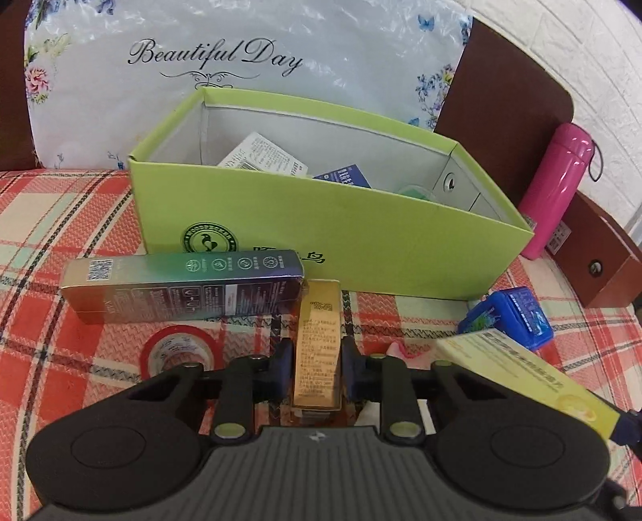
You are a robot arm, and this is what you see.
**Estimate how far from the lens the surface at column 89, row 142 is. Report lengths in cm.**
24.4 cm

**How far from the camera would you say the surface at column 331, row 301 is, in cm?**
17.5 cm

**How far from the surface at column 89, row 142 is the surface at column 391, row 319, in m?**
0.367 m

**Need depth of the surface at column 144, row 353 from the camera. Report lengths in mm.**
136 mm

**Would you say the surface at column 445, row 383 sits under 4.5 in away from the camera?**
yes

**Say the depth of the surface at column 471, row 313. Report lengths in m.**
0.211 m

